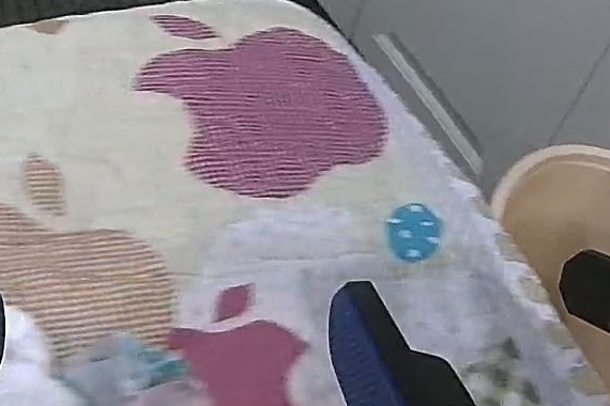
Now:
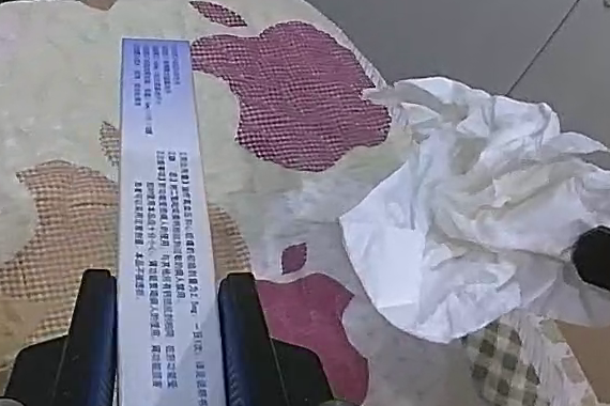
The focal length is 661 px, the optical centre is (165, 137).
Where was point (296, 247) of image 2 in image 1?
[239, 289]
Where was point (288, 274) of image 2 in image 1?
[223, 321]
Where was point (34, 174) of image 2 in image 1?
out of view
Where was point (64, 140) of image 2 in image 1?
out of view
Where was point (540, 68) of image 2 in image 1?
out of view
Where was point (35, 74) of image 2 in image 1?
out of view
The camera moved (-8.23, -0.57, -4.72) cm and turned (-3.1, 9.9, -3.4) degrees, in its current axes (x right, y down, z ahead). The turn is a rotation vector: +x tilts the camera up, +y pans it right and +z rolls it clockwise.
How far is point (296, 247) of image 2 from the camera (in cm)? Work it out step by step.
In image 1: (239, 289)
Lens distortion: small
Corrected for the turn = (239, 289) rotated by (3.1, -9.9, 3.4) degrees = (116, 252)
Parallax in x = 116 - 296 = -180 px
Pixels from centre = 116 - 165 = -49 px
Depth = (focal length * move right - pixels from centre * move ahead) / parallax = (661 * (-8.23) - (-49) * (-4.72)) / (-180) = (-5440.03 - 231.28) / (-180) = -5671.31 / (-180) = 31.5 cm
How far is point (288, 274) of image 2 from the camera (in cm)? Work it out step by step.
In image 1: (223, 321)
Lens distortion: too large to triangulate
Estimated depth ~ 30.0 cm
